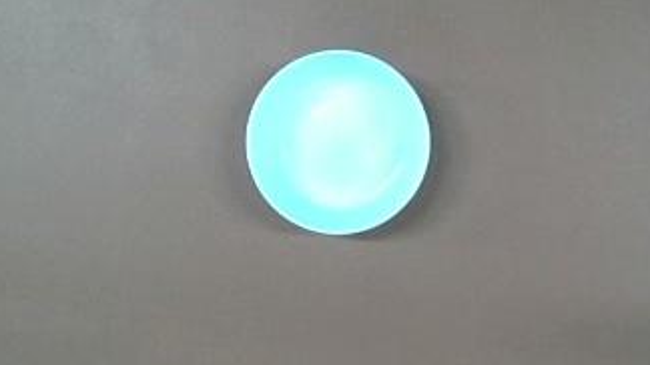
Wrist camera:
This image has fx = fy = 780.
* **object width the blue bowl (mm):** 123
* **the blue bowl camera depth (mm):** 545
